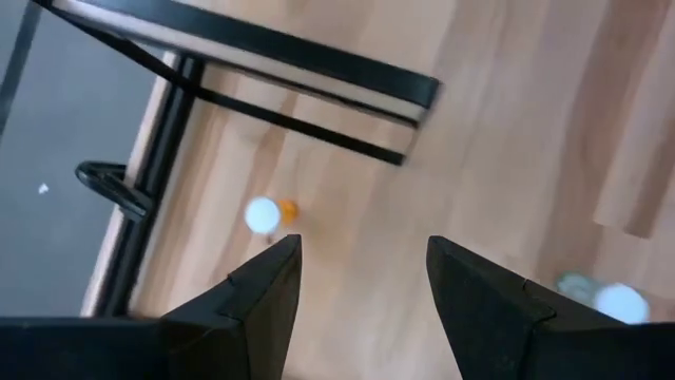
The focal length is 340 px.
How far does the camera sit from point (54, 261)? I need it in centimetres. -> 118.5
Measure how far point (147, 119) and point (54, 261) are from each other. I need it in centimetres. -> 123.2
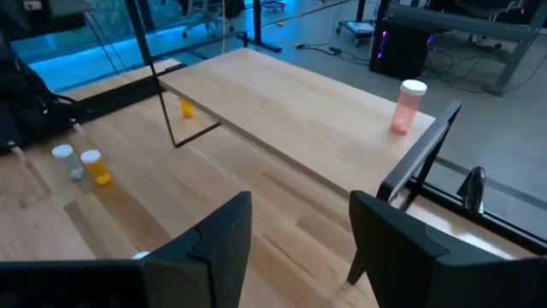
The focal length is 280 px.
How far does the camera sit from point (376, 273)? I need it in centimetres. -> 8.4
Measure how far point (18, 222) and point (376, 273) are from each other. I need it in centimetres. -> 54.3
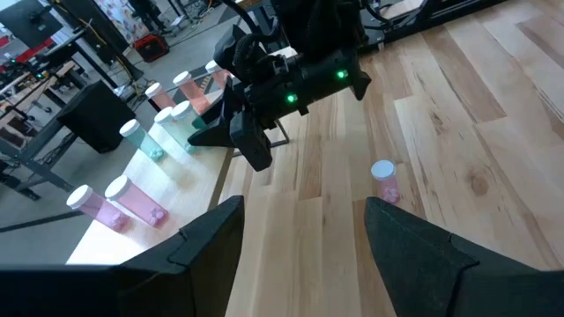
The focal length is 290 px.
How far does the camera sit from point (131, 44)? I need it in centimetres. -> 465.7
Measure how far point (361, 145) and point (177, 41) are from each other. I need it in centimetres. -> 542.9
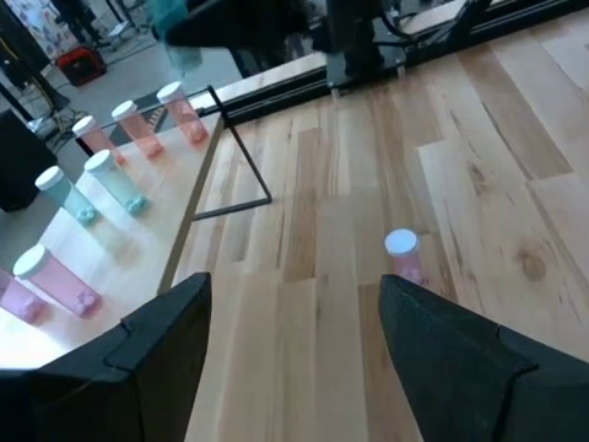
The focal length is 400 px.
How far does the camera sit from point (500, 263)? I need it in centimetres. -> 36.8
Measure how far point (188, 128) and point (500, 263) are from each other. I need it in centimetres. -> 32.8
